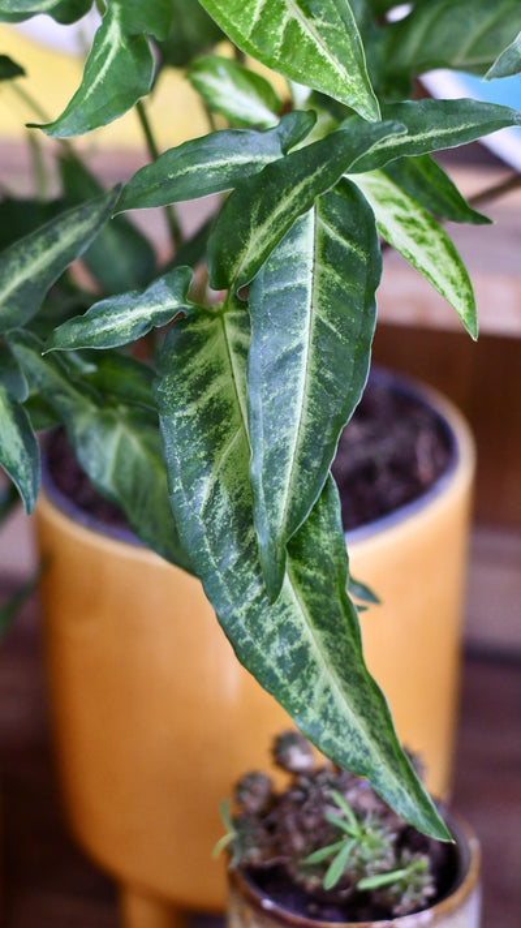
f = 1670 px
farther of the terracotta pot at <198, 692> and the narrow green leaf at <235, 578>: terracotta pot
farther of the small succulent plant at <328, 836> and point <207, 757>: point <207, 757>
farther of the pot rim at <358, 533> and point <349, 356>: pot rim at <358, 533>
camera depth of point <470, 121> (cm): 38.9
